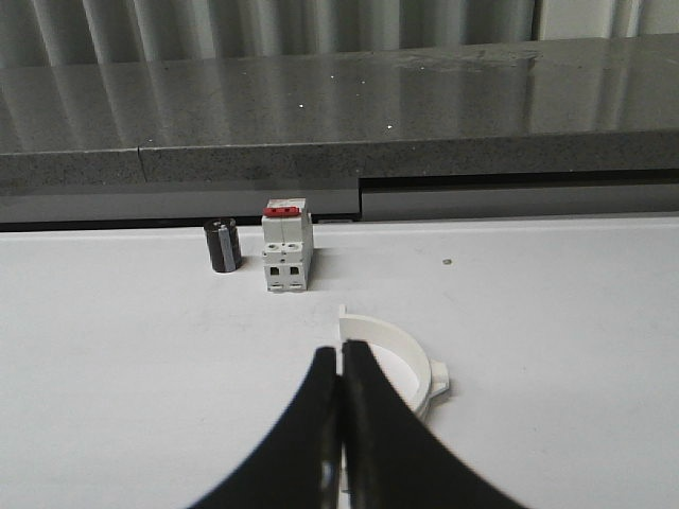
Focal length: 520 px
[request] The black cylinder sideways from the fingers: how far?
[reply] Left 11.3 cm
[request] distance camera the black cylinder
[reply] 48.7 cm
